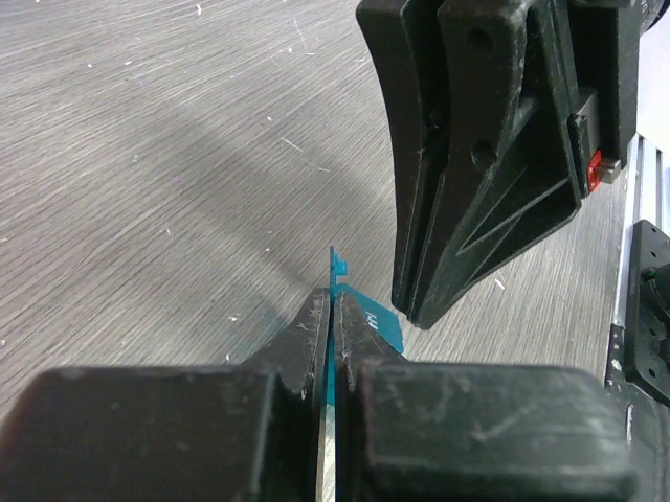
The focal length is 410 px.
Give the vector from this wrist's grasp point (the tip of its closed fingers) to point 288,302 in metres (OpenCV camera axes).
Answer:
(-0.022, 0.009, 0.062)

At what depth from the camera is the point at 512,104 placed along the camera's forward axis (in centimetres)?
10.8

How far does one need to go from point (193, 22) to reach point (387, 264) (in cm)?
22.6

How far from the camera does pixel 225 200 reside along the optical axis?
229 millimetres

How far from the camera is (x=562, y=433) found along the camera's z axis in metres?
0.031

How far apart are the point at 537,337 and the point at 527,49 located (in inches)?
8.54

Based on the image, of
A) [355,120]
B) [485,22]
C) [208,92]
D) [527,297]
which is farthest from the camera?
[355,120]

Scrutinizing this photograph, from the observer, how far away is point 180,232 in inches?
8.18

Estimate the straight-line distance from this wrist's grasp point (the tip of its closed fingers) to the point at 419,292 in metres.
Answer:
0.037

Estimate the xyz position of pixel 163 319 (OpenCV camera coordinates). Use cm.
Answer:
(-7.7, 3.0, 18.3)

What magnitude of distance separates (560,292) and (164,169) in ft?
0.938

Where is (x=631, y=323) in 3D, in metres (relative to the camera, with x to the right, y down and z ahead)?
(0.229, 0.055, 0.313)

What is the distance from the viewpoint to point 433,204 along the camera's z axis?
0.150 meters

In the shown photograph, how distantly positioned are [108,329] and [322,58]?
0.885ft

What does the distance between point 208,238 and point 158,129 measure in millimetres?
77

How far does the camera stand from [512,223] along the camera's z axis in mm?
161

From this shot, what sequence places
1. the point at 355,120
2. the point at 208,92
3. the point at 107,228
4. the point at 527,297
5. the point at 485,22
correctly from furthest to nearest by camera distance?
the point at 355,120 > the point at 527,297 > the point at 208,92 > the point at 107,228 > the point at 485,22

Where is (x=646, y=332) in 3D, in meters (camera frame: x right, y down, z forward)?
(0.237, 0.060, 0.309)

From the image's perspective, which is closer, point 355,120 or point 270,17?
point 355,120

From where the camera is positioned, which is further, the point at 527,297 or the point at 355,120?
the point at 355,120

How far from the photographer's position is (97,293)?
177mm

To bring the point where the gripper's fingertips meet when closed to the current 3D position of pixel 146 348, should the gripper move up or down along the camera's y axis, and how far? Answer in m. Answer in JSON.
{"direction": "down", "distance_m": 0.024}

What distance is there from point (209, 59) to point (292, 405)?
294 mm

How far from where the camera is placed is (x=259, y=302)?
0.673 feet

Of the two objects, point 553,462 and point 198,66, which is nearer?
point 553,462

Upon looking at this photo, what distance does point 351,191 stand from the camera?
272 mm

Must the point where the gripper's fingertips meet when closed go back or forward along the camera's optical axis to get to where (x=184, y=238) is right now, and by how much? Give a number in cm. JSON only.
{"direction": "forward", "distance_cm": 5.7}
